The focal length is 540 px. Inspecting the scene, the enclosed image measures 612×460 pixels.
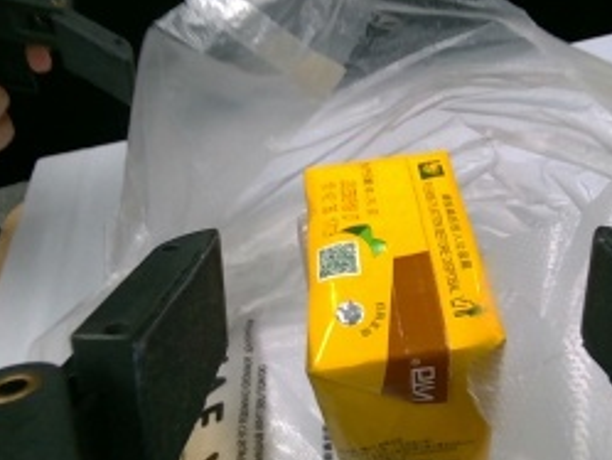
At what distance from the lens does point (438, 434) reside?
0.12m

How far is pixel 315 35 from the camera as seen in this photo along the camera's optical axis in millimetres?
155

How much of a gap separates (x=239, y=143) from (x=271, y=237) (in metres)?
0.05

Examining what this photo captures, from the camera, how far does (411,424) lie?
0.12 metres

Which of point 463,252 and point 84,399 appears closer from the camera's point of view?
point 84,399

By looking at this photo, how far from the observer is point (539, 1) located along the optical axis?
3.400 feet

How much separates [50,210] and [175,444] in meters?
0.29

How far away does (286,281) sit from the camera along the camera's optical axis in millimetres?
235

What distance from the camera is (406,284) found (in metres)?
0.11

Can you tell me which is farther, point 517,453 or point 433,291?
point 517,453

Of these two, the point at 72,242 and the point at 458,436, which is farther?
the point at 72,242

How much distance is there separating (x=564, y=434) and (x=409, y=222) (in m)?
0.12

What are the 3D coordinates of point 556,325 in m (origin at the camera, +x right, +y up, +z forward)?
(0.103, -0.039, 0.210)

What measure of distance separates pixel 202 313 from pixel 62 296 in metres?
0.22

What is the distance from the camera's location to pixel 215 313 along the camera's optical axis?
93 mm

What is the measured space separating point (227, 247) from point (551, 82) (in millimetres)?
136

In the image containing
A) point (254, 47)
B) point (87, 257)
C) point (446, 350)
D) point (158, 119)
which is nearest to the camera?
point (446, 350)

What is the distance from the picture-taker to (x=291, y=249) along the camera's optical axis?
229 mm

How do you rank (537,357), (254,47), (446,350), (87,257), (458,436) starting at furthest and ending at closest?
(87,257) > (537,357) > (254,47) > (458,436) > (446,350)

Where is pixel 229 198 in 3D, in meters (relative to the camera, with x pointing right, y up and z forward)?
(-0.028, 0.012, 0.205)

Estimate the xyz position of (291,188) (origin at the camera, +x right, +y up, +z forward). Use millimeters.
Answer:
(-5, 17, 217)

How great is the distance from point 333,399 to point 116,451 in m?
0.05

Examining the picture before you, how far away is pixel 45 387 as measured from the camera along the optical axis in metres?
0.06
